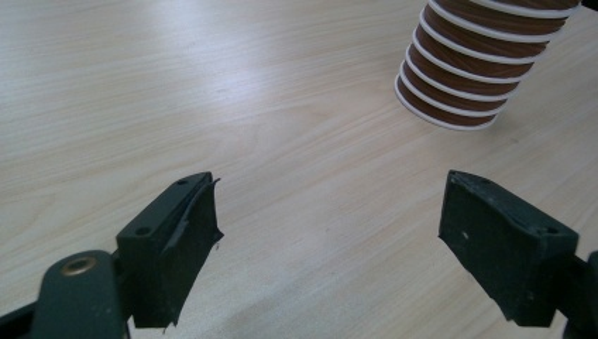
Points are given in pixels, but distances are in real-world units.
Point (43, 36) lies at a distance from point (192, 215) of about 30 cm.
The distance from the camera to point (508, 262) is 7 cm.
In terms of distance to the camera, between point (519, 154) and point (392, 267) the larger belongs to point (519, 154).
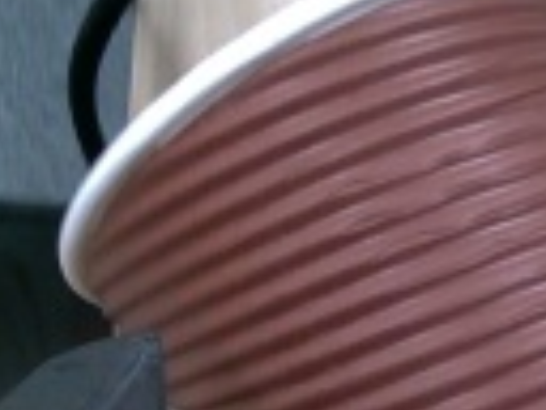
Point (70, 32) lies at a distance from point (484, 348) of about 112 cm.
The distance from the camera to point (70, 32) is 117 cm.
In terms of distance to the camera, between point (61, 6) and point (386, 301) the larger belongs to point (61, 6).
